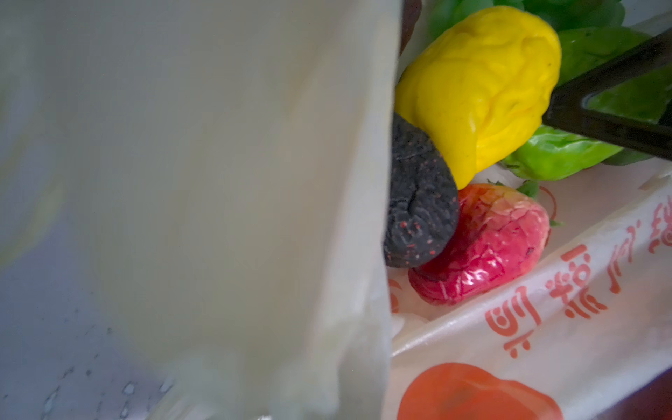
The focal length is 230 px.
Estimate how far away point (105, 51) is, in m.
0.105
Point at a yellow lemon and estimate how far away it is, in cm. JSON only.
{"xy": [480, 87], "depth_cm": 9.0}
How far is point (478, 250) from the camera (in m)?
0.102
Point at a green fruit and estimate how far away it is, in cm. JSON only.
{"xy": [560, 152], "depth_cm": 13.4}
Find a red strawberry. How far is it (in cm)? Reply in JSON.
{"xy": [487, 251], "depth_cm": 10.1}
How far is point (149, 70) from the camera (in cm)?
10.9
